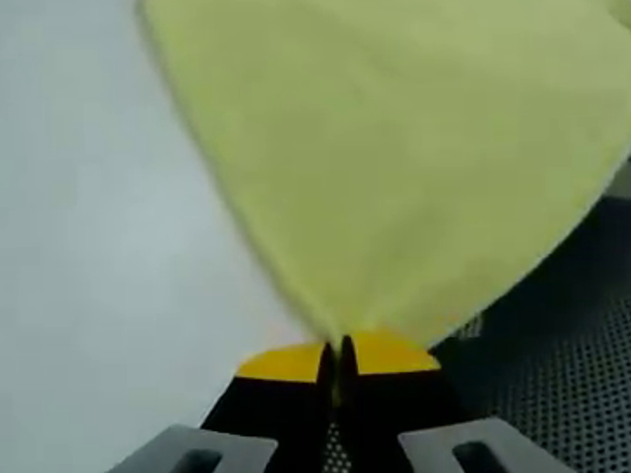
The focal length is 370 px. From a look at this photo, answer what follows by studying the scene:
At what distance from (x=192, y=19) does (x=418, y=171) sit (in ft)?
0.398

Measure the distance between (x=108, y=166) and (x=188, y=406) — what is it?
97mm

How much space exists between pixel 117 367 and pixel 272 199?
0.289 feet

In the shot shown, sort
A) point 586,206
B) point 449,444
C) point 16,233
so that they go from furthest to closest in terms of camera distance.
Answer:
point 586,206
point 16,233
point 449,444

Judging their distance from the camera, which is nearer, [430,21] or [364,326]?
[364,326]

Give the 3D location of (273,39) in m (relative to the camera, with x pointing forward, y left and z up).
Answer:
(0.142, 0.019, 0.084)

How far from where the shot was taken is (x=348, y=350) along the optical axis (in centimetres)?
11.0

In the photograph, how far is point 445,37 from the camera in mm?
149

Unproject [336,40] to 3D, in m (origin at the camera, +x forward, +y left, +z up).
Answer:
(0.141, -0.009, 0.083)

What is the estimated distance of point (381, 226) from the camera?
0.434 feet

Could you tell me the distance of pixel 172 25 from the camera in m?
0.140

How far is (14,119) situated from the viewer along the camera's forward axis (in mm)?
127

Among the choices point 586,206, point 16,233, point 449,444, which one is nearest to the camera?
point 449,444

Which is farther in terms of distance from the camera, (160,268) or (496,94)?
(496,94)

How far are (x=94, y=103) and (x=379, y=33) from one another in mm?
131

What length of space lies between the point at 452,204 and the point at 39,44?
0.711 ft

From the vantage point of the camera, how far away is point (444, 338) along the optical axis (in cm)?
13.0

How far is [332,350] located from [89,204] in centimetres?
10.7

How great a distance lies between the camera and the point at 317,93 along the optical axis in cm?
13.7

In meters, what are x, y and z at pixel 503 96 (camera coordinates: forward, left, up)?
(0.148, -0.089, 0.063)

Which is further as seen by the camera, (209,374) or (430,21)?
(430,21)

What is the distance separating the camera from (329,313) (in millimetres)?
125

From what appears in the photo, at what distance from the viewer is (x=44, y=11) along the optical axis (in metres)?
0.137
